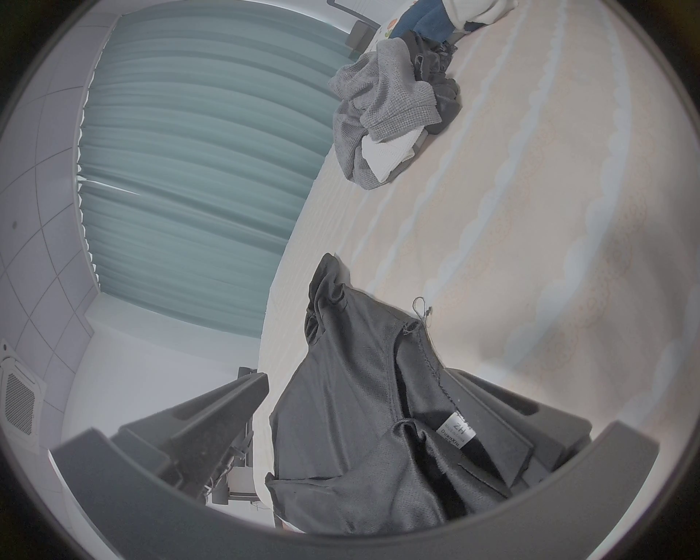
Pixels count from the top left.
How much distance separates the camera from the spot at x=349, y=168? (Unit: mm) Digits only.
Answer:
334
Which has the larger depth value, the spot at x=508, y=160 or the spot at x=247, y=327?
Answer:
spot at x=247, y=327
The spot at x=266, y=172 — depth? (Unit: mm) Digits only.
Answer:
1233
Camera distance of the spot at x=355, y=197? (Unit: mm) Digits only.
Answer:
362
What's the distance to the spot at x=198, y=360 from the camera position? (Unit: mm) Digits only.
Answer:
1822
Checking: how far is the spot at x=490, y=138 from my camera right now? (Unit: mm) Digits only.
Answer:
121
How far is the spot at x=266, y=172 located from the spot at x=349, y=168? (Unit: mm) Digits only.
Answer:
1241
